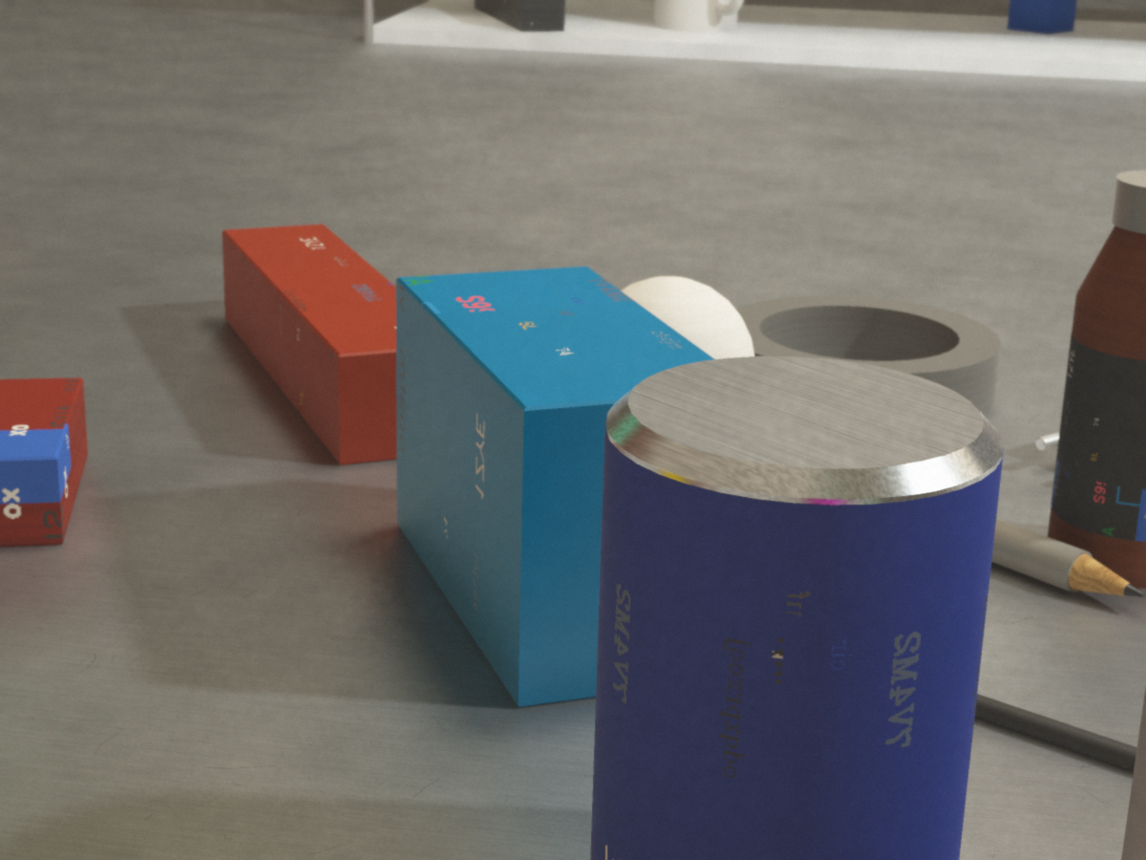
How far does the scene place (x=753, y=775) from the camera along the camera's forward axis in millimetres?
333

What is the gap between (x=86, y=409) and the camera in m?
0.675

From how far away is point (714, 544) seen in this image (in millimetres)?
322

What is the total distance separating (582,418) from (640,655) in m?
0.114

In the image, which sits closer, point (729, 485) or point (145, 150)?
point (729, 485)

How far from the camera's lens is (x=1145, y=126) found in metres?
1.324

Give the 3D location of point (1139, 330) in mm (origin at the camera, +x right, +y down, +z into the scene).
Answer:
(160, -28, 523)

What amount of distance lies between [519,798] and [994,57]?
1249mm

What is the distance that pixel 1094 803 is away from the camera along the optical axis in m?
0.429

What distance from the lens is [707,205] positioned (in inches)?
40.67

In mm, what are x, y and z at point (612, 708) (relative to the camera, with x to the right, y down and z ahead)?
(8, 53, 352)

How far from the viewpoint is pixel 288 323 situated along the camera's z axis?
2.222 ft

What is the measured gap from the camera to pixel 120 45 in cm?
157.9

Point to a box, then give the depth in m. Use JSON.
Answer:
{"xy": [319, 332], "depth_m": 0.638}

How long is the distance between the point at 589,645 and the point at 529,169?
0.685m

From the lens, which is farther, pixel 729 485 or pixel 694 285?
pixel 694 285

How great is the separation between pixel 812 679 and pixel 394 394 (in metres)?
0.322

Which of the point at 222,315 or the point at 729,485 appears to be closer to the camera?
the point at 729,485
